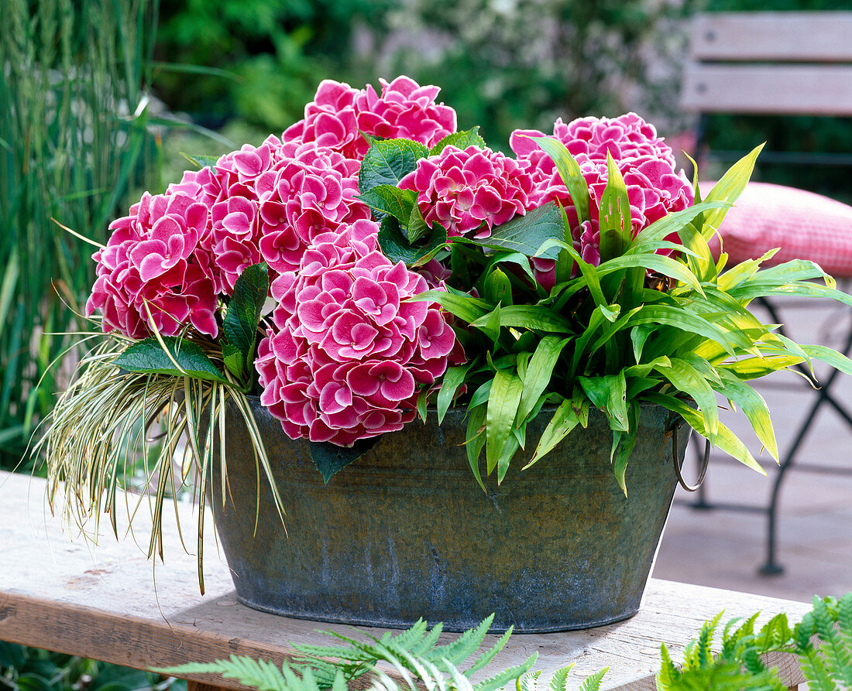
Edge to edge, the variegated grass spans 0.19m.
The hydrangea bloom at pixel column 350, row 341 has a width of 0.17m.
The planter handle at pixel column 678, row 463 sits 1.19m from the camera.
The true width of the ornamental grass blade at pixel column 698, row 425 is 0.02m.
